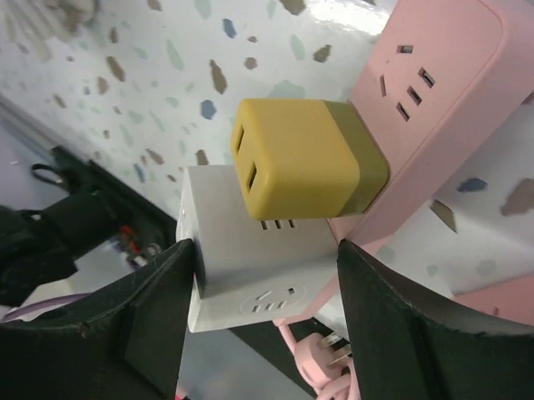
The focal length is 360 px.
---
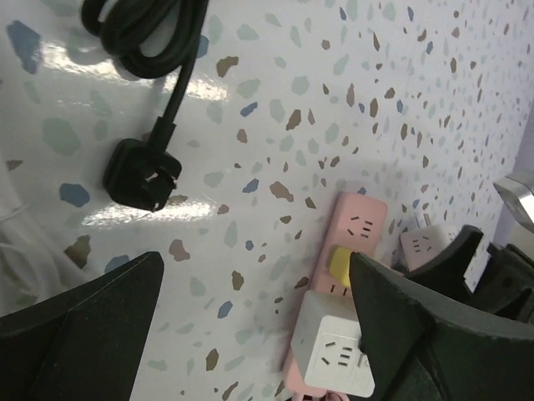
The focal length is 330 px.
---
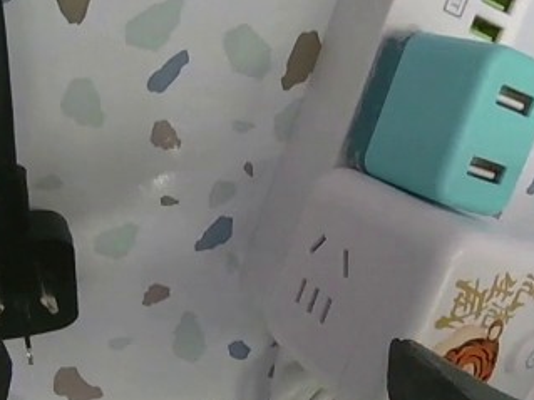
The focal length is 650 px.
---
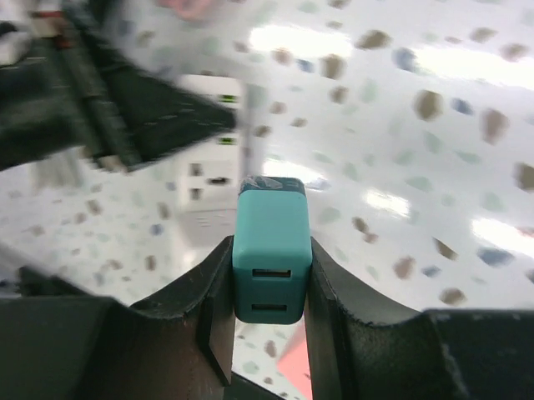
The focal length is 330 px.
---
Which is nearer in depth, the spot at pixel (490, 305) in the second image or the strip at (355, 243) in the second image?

spot at pixel (490, 305) in the second image

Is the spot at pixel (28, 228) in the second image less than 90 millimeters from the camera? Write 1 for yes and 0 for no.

0

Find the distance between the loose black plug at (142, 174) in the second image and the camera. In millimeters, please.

174

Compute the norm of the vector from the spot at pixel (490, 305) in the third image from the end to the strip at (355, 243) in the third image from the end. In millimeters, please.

126

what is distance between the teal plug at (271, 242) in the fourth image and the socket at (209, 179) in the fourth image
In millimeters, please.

166

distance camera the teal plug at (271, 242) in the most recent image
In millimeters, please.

111

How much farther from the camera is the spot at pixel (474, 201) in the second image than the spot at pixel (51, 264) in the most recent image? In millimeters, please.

133

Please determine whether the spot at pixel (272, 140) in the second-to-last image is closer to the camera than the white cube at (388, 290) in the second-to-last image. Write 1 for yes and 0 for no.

0

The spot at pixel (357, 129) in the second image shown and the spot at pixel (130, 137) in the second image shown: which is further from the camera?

spot at pixel (357, 129) in the second image shown

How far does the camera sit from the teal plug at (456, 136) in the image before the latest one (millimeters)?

161

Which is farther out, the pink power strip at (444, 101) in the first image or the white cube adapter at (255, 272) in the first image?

white cube adapter

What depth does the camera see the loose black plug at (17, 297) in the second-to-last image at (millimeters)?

182

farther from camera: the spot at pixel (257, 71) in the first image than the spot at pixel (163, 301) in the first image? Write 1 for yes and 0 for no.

1

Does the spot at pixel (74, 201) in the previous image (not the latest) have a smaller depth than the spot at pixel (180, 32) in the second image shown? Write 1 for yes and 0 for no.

0

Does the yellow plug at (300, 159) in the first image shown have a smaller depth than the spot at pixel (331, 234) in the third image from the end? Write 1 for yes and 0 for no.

1

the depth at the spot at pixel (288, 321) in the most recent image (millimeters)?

128

